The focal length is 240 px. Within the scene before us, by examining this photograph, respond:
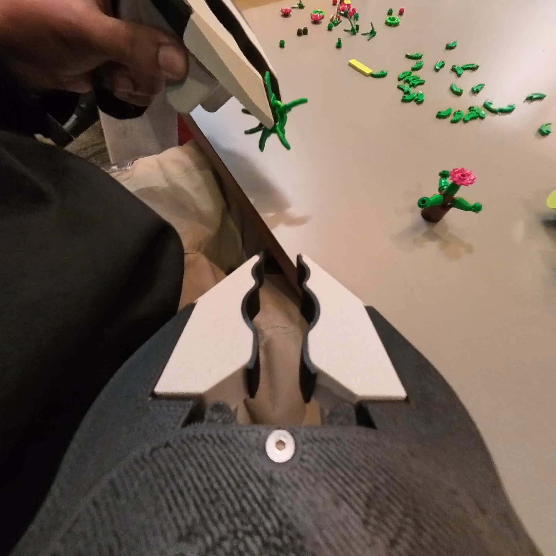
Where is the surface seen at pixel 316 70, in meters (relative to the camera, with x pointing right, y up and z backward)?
(0.045, 0.237, -0.278)

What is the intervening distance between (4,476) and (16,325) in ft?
0.20

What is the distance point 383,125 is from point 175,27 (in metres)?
0.19

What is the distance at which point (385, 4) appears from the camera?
1.145 ft

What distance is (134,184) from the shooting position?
251 millimetres

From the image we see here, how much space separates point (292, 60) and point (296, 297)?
29.3 cm

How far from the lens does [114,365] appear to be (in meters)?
0.14

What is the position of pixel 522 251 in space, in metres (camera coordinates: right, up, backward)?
(0.173, 0.018, -0.169)

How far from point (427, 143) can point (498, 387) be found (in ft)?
0.67

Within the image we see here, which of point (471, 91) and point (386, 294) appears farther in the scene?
point (471, 91)

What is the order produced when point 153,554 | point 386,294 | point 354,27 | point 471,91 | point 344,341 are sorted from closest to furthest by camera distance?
point 153,554 → point 344,341 → point 386,294 → point 471,91 → point 354,27

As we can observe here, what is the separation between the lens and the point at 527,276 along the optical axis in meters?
0.16

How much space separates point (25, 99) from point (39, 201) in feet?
0.44

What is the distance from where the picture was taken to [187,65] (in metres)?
0.15

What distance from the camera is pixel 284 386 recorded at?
0.490ft

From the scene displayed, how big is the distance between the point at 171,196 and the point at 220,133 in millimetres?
79

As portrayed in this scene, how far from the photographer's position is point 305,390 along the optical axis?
8.3 cm

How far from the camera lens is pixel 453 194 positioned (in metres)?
0.16

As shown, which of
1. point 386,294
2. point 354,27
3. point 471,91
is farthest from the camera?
point 354,27

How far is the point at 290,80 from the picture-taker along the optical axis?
0.27 m

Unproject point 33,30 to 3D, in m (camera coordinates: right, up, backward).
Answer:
(-0.143, 0.145, -0.146)

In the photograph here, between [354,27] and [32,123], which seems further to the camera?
[354,27]

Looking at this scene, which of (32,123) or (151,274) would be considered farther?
(32,123)
